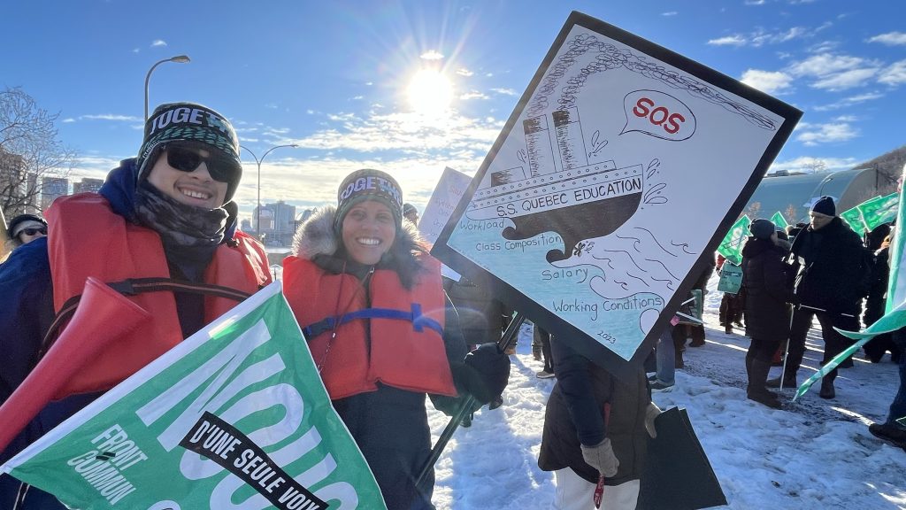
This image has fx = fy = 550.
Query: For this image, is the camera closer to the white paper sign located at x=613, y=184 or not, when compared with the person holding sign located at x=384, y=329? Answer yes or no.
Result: yes
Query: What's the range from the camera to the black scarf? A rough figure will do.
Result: 118 centimeters
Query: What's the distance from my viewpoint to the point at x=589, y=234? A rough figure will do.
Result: 115 centimeters
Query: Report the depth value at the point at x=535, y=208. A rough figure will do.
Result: 118 centimeters
